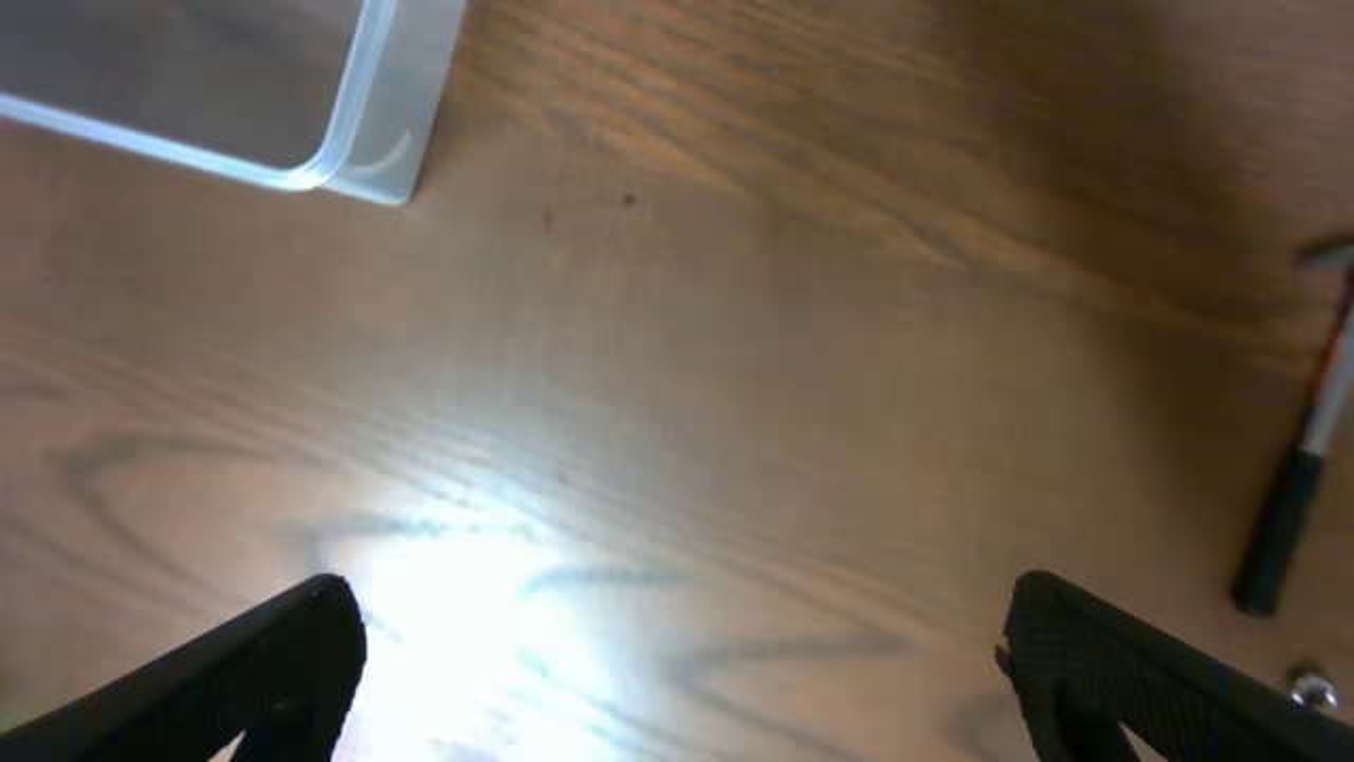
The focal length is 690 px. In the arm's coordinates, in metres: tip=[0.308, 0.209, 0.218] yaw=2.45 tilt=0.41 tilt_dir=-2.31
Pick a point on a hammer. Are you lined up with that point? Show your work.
Hammer: pixel (1257, 589)
Spot straight below the gripper: (662, 443)
Gap right in the image: about 0.284 m
Gap up in the image: about -0.069 m
Image right, in the arm's axes = (cos(yaw), sin(yaw)) = (cos(2.45), sin(2.45)) = (-0.770, 0.638)
Image up, in the arm's axes = (-sin(yaw), cos(yaw)) = (-0.638, -0.770)
Move = gap right * image right + gap up * image up = 0.284 * (-0.770, 0.638) + (-0.069) * (-0.638, -0.770) = (-0.175, 0.234) m
Goal = tip + move = (0.308, 0.209) + (-0.175, 0.234) = (0.133, 0.443) m
Length of the move = sqrt((-0.175)^2 + 0.234^2) = 0.292 m
Lined up (within 0.02 m)? 0.292 >= 0.02, so no
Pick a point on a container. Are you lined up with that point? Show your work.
Container: pixel (276, 94)
Spot straight below the gripper: (662, 443)
Gap right in the image: about -0.179 m
Gap up in the image: about 0.161 m
Image right, in the arm's axes = (cos(yaw), sin(yaw)) = (cos(2.45), sin(2.45)) = (-0.770, 0.638)
Image up, in the arm's axes = (-sin(yaw), cos(yaw)) = (-0.638, -0.770)
Move = gap right * image right + gap up * image up = -0.179 * (-0.770, 0.638) + 0.161 * (-0.638, -0.770) = (0.035, -0.238) m
Goal = tip + move = (0.308, 0.209) + (0.035, -0.238) = (0.343, -0.029) m
Length of the move = sqrt(0.035^2 + (-0.238)^2) = 0.241 m
Lined up (within 0.02 m)? 0.241 >= 0.02, so no
